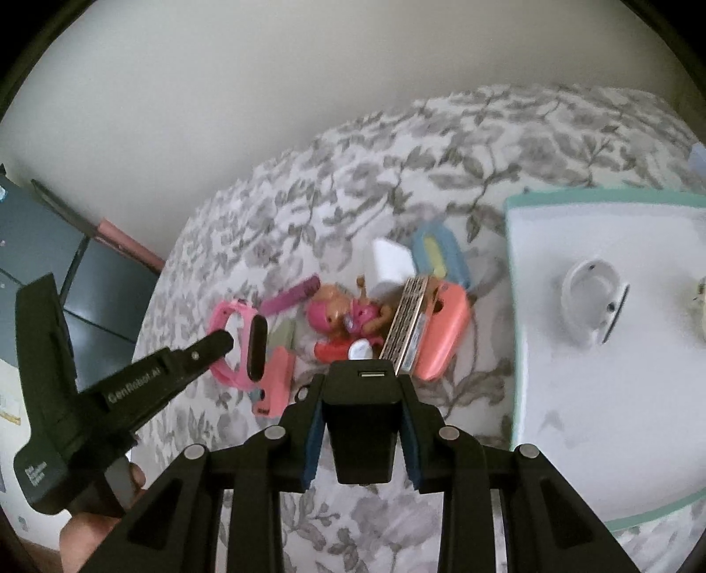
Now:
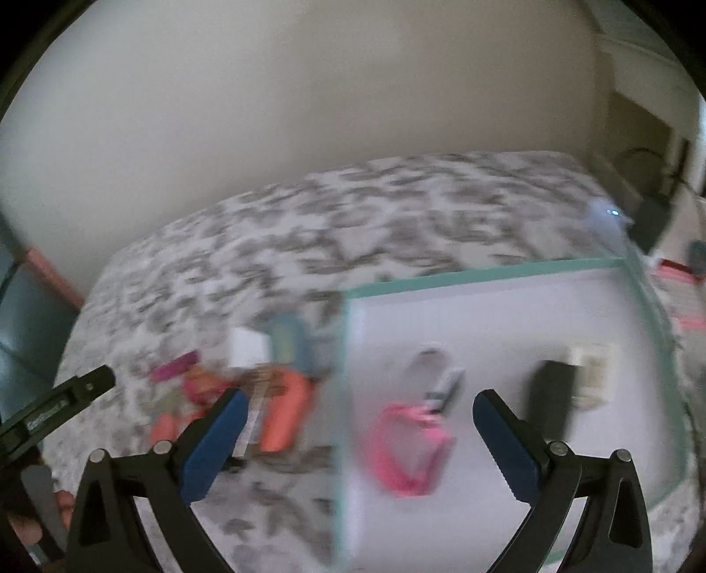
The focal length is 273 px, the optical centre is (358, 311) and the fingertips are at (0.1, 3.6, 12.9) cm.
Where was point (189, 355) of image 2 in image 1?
[308, 281]
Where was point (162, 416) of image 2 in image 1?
[274, 353]
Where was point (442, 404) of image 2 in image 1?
[614, 318]
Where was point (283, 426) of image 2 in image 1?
[441, 349]
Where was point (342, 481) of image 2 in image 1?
[519, 394]
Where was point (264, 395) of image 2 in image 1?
[419, 311]
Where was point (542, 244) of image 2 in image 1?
[661, 177]
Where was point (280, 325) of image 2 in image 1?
[427, 237]
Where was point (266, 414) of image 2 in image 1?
[422, 334]
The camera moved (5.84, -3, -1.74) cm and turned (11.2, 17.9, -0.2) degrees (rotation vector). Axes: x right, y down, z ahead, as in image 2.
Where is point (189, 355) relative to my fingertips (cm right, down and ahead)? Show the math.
Match in image 1: (308, 281)
Lens distortion: too large to triangulate
Depth by eye ≈ 27.0 cm
Right of the camera ≈ -19.6 cm
Down from the camera ≈ 5.2 cm
From the fingertips = (right, down, depth) − fingertips = (-19.6, 5.2, 27.0) − (0.1, 3.6, 12.9) = (-19.7, 1.6, 14.1) cm
Between the fingers? no
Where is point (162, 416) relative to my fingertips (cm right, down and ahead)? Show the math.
Match in image 1: (274, 353)
Lens distortion: too large to triangulate
Depth by eye ≈ 22.0 cm
Right of the camera ≈ -21.0 cm
Down from the camera ≈ 11.3 cm
From the fingertips = (right, down, depth) − fingertips = (-21.0, 11.3, 22.0) − (0.1, 3.6, 12.9) = (-21.1, 7.7, 9.1) cm
Between the fingers? no
